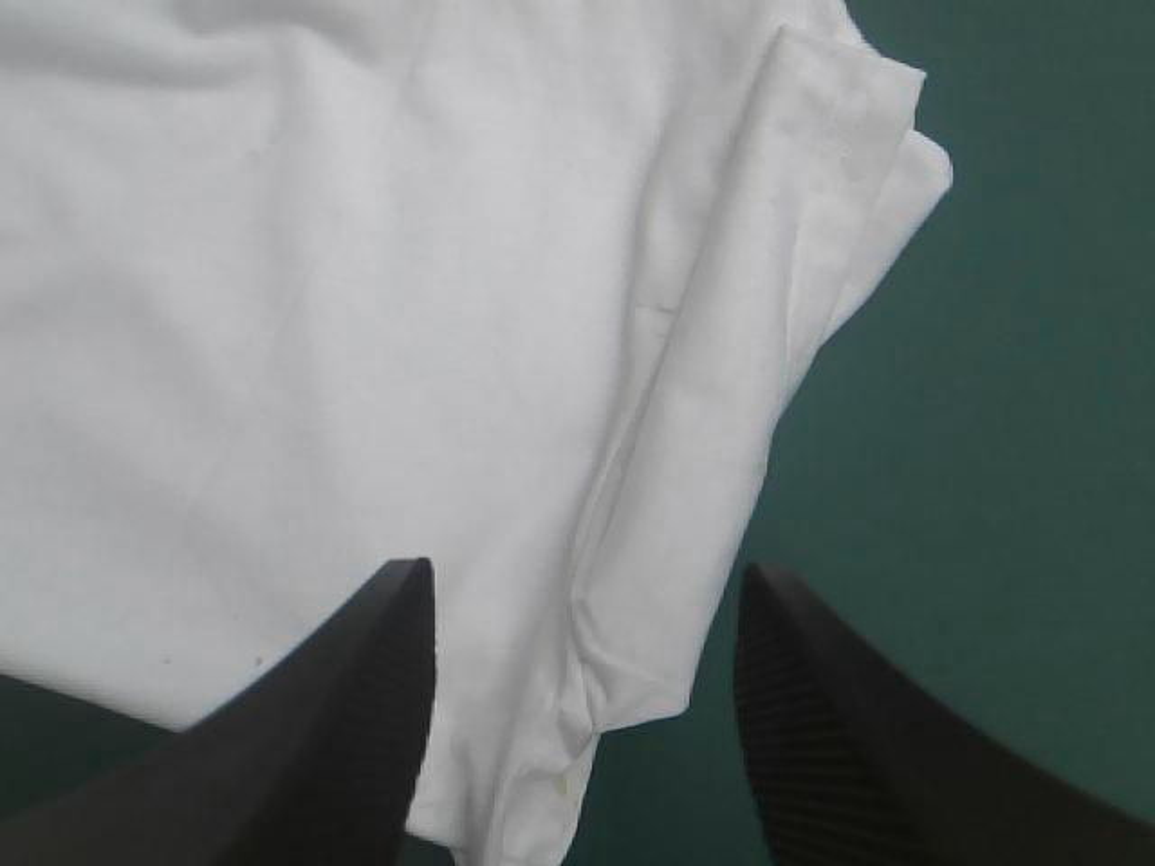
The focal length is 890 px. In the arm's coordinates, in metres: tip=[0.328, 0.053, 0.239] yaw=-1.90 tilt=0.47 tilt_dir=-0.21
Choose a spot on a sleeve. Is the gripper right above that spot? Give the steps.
Sleeve: pixel (832, 179)
Spot straight below the gripper: (606, 551)
Error right in the picture ≈ 0.065 m
Error up in the picture ≈ 0.111 m
Picture right, in the arm's axes = (cos(yaw), sin(yaw)) = (cos(-1.90), sin(-1.90)) = (-0.323, -0.946)
Picture up, in the arm's axes = (-sin(yaw), cos(yaw)) = (0.946, -0.323)
Move = error right × picture right + error up × picture up = 0.065 × (-0.323, -0.946) + 0.111 × (0.946, -0.323) = (0.084, -0.097) m
Target = tip + move = (0.328, 0.053) + (0.084, -0.097) = (0.412, -0.044) m
Length of the move = √(0.084² + (-0.097)²) = 0.128 m
Lined up (within 0.02 m)? 0.128 ≥ 0.02, so no
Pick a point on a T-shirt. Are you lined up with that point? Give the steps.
T-shirt: pixel (475, 284)
Spot straight below the gripper: (606, 551)
Error right in the picture ≈ -0.044 m
Error up in the picture ≈ 0.083 m
Picture right, in the arm's axes = (cos(yaw), sin(yaw)) = (cos(-1.90), sin(-1.90)) = (-0.323, -0.946)
Picture up, in the arm's axes = (-sin(yaw), cos(yaw)) = (0.946, -0.323)
Move = error right × picture right + error up × picture up = -0.044 × (-0.323, -0.946) + 0.083 × (0.946, -0.323) = (0.093, 0.015) m
Target = tip + move = (0.328, 0.053) + (0.093, 0.015) = (0.421, 0.068) m
Length of the move = √(0.093² + 0.015²) = 0.094 m
Lined up (within 0.02 m)? 0.094 ≥ 0.02, so no
